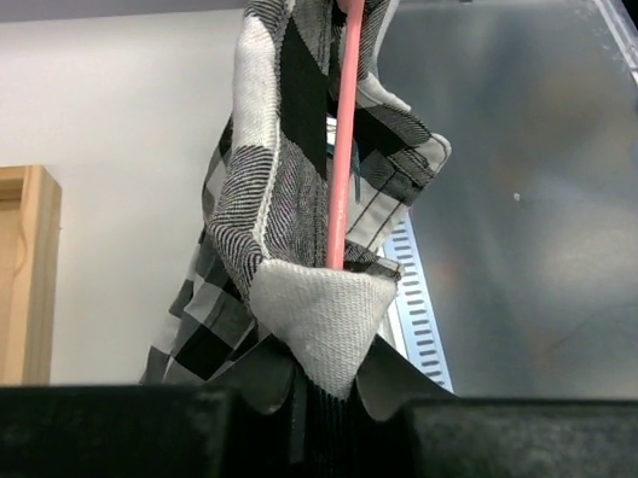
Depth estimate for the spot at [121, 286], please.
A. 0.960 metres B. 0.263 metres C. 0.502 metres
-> C. 0.502 metres
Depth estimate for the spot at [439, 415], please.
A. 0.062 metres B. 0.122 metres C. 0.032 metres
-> C. 0.032 metres
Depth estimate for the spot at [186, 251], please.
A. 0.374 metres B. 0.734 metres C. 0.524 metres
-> C. 0.524 metres
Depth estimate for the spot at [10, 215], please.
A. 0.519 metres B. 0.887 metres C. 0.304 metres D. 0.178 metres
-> A. 0.519 metres
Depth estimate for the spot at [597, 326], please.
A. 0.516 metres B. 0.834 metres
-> A. 0.516 metres
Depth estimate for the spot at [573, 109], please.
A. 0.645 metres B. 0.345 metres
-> A. 0.645 metres
